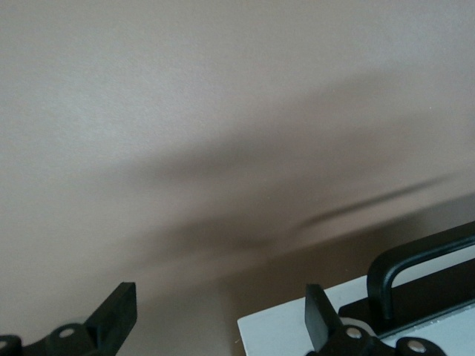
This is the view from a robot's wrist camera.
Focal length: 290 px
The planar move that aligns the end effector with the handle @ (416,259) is 10 cm to the right and 2 cm up.
